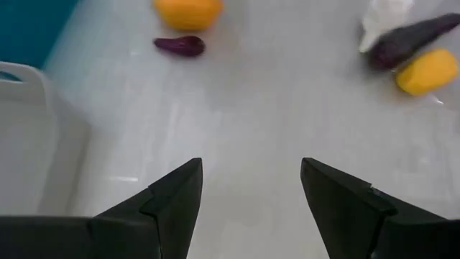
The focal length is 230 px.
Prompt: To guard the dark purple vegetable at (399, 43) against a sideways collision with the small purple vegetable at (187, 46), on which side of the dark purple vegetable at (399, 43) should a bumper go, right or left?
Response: left

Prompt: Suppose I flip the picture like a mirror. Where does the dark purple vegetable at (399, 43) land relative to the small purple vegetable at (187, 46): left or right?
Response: left

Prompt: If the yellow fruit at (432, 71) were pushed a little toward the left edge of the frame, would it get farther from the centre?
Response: no

